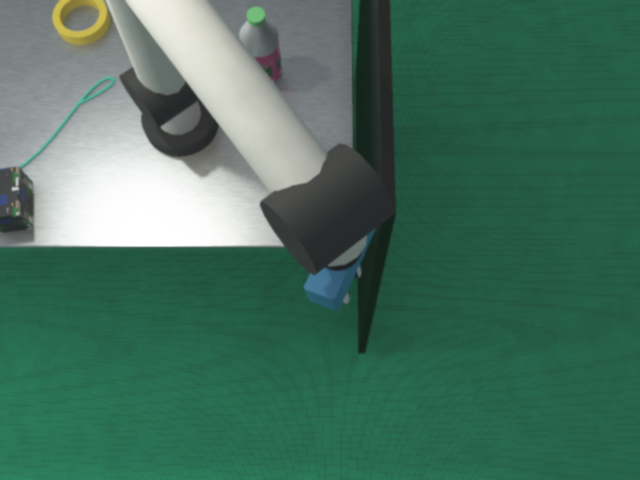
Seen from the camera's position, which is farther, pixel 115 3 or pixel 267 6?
pixel 267 6

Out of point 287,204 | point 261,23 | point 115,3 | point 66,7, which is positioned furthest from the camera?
point 66,7

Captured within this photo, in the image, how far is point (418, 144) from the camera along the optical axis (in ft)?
7.85

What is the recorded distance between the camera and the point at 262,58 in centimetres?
132.2

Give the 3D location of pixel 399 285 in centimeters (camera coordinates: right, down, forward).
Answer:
(23.3, 13.3, 224.2)

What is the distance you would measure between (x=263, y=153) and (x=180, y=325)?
57.25 inches

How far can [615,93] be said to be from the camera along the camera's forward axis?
8.011 feet

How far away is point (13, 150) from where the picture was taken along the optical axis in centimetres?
138.6

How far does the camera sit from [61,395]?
7.056 ft

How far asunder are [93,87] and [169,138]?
200 millimetres

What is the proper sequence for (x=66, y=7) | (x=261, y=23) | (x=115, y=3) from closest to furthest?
(x=115, y=3) < (x=261, y=23) < (x=66, y=7)

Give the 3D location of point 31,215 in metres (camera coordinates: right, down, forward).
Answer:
(-0.503, -0.043, 1.332)

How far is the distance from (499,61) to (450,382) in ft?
3.48

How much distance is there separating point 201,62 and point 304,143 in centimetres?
14.6

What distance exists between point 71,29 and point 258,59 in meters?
0.41

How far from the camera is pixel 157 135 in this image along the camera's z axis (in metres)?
1.35

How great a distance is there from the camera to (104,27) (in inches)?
57.28

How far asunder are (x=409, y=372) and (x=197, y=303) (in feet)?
2.11

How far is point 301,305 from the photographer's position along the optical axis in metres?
2.23

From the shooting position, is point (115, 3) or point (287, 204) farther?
point (115, 3)

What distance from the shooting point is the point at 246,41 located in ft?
4.25

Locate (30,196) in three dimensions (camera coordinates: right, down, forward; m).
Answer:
(-0.507, -0.076, 1.340)
